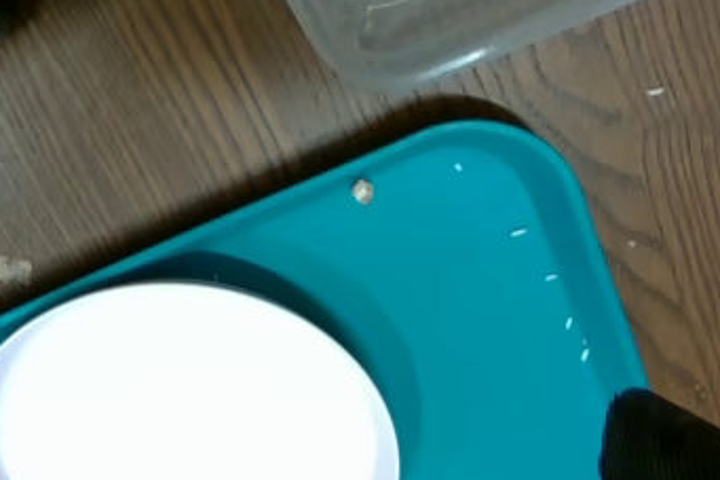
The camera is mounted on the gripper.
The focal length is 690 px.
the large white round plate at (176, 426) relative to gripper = Left 4.5 centimeters, down 15.9 centimeters and forward 15.0 centimeters
